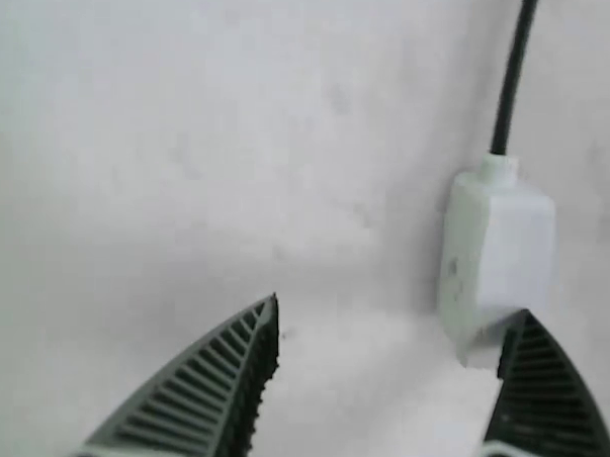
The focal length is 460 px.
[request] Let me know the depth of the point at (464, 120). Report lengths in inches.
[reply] 4.7 inches
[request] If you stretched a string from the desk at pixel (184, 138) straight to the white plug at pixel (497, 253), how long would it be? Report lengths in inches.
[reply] 3.4 inches
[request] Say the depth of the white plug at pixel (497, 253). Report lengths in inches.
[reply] 4.5 inches
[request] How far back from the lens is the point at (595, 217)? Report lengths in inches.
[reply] 5.1 inches
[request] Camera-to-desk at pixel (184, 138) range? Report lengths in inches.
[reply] 4.8 inches
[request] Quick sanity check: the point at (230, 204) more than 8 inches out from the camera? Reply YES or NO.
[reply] NO
